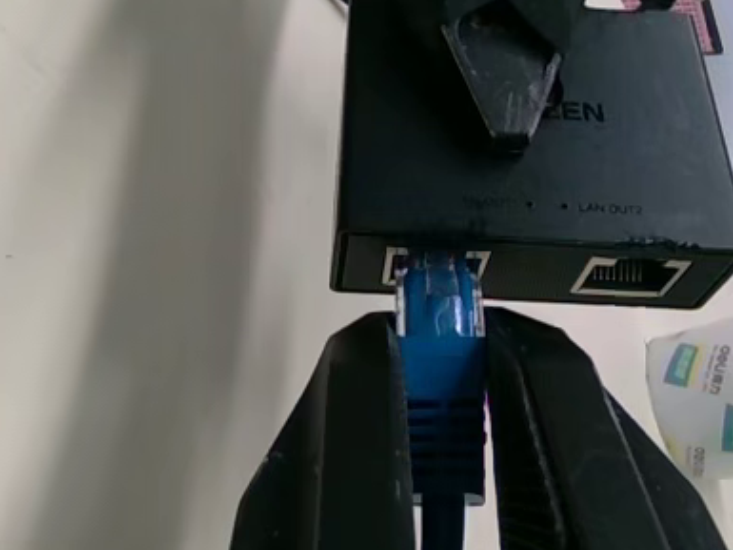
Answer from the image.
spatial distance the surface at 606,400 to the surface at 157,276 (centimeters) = 13.0
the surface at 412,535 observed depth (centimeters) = 6.1
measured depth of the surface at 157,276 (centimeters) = 18.1
